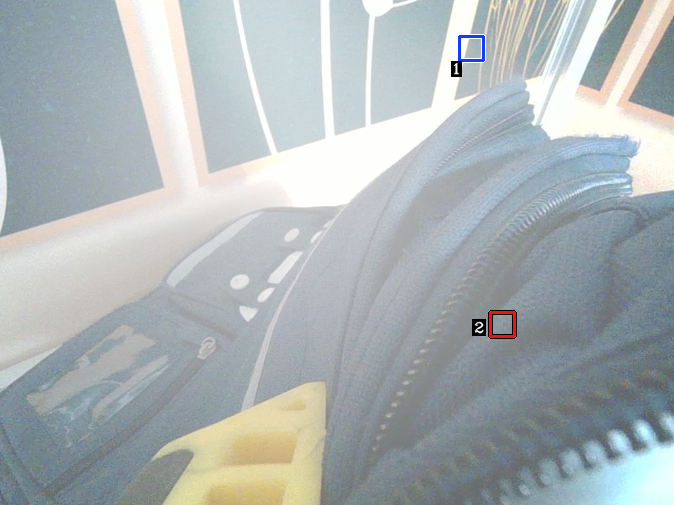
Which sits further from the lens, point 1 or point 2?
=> point 1
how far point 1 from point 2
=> approx. 549 mm
